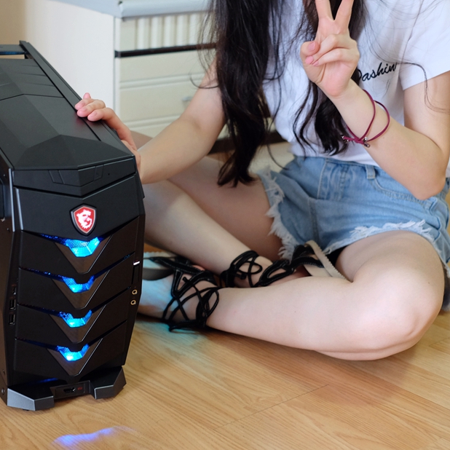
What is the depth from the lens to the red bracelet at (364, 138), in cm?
145.5
